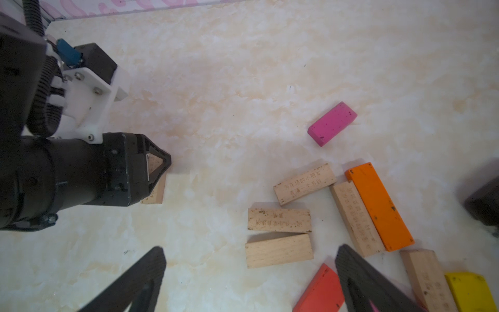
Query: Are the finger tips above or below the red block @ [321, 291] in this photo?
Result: The finger tips appear above the red block @ [321, 291] in the photo.
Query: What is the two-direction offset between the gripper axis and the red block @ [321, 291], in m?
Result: It's 0.077 metres right and 0.112 metres down.
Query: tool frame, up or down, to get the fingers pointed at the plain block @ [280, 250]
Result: It's down.
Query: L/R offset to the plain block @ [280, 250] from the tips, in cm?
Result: Probably 3.6 centimetres right.
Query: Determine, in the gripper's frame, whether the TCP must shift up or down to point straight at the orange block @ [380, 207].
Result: Move the gripper down.
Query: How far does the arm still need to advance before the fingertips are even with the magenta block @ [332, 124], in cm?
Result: The magenta block @ [332, 124] is 17.0 centimetres ahead.
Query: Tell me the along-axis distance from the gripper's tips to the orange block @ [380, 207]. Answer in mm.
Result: Still 92 millimetres.
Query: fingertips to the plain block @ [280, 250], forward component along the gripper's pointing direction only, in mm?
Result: Something like 73 millimetres.
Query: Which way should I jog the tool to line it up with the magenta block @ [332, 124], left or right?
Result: right
